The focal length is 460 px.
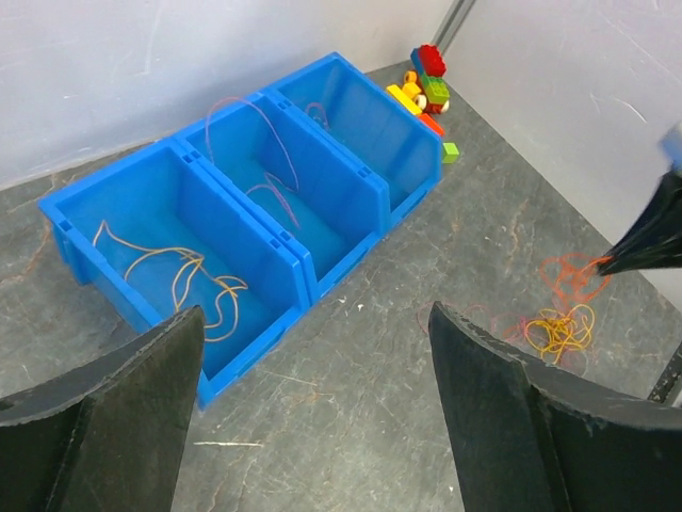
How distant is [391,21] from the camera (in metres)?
0.80

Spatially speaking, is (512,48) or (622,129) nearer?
(622,129)

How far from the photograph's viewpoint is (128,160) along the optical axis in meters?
0.46

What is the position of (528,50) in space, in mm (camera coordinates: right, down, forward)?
(341, -375, 848)

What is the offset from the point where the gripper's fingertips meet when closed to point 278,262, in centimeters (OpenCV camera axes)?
(-5.7, -1.2, 33.0)

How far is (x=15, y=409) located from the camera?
0.226ft

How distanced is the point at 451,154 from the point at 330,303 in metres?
0.36

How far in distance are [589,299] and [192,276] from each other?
615mm

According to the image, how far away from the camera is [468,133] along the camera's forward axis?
2.859 feet

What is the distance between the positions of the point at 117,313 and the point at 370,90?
17.81 inches

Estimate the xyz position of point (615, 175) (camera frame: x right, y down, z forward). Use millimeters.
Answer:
(490, -144, 836)

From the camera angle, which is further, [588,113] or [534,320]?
[588,113]

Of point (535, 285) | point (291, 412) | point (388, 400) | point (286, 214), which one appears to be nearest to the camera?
point (291, 412)

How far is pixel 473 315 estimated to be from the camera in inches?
25.81

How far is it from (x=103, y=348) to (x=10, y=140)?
25.2 centimetres

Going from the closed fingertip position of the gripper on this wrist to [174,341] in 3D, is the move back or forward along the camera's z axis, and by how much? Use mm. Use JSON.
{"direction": "back", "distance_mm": 33}

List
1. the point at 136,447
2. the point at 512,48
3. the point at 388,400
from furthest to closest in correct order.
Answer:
the point at 512,48 > the point at 388,400 > the point at 136,447

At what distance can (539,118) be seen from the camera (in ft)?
2.91

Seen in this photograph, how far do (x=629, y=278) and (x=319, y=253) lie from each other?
56.5 cm

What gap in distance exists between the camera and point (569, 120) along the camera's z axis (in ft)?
2.79

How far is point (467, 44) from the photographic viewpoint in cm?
92.4

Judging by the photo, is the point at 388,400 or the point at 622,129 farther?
the point at 622,129

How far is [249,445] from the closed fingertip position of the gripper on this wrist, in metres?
0.38

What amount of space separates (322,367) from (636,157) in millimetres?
661

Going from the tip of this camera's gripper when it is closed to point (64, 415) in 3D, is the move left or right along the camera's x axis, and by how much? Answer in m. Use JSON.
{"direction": "left", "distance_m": 0.033}

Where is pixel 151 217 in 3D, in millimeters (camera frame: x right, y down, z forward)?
(-231, -48, 551)

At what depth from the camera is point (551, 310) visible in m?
0.71
